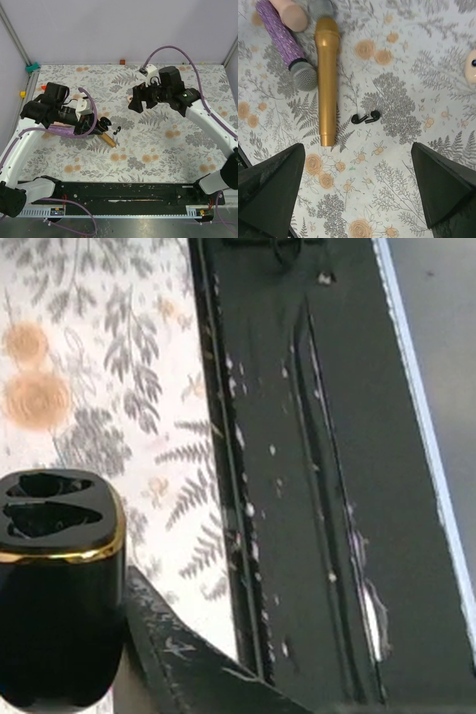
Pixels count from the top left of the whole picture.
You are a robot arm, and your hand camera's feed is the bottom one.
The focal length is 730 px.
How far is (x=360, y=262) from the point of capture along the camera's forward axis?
21.33 inches

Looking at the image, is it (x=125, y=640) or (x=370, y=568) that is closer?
(x=125, y=640)

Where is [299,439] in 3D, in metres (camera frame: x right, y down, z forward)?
(0.035, -0.023, 0.479)

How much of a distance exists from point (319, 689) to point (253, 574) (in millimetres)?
73

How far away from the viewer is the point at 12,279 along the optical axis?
468 mm

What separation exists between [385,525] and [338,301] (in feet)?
0.525

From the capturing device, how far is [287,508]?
1.507 feet

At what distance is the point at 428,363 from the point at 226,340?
0.135 meters

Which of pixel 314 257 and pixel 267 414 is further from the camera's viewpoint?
pixel 314 257

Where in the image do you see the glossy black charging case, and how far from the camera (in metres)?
[49, 610], 0.095 metres

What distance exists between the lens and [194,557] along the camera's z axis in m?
0.433

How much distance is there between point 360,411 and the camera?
1.628 ft

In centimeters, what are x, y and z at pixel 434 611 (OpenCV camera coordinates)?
(11.0, 7.9, 45.8)

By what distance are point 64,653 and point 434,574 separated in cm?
39.4

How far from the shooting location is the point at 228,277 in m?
0.511

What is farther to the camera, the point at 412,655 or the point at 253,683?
the point at 412,655

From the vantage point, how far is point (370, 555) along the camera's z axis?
46.0cm

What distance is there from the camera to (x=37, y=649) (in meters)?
0.097
